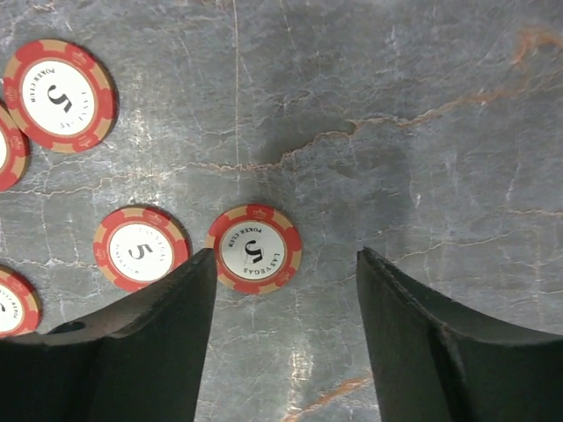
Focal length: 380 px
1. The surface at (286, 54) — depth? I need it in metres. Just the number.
0.13
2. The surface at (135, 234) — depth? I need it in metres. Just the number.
0.16
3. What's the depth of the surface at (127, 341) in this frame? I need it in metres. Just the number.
0.07
